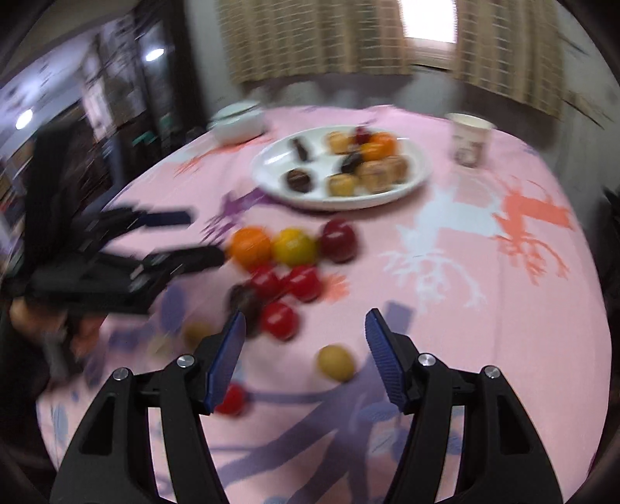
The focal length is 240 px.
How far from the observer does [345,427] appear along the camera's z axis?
12.6cm

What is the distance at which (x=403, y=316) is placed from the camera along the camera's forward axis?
0.174m

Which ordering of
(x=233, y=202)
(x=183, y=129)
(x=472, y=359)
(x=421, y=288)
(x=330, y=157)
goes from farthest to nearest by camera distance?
(x=183, y=129)
(x=330, y=157)
(x=233, y=202)
(x=421, y=288)
(x=472, y=359)

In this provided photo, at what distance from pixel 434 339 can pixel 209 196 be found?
0.354 metres

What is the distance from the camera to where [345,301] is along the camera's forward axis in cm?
19.4

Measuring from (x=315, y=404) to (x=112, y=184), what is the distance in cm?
251.4

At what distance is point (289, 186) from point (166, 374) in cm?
26.3

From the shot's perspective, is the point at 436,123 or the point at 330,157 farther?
the point at 436,123

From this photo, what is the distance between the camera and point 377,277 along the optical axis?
0.206 meters

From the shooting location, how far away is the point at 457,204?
25.0cm

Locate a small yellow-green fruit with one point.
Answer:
(336, 363)

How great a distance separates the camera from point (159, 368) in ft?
0.545

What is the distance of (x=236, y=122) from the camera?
1.519ft

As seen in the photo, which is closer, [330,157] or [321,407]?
[321,407]

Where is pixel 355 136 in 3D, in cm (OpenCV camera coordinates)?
(8.1, -19.5, 36.0)

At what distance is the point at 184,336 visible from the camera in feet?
0.621

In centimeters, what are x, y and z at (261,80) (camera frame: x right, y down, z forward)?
(-25.0, -94.5, 103.5)

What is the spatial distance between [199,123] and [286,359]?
1.641m
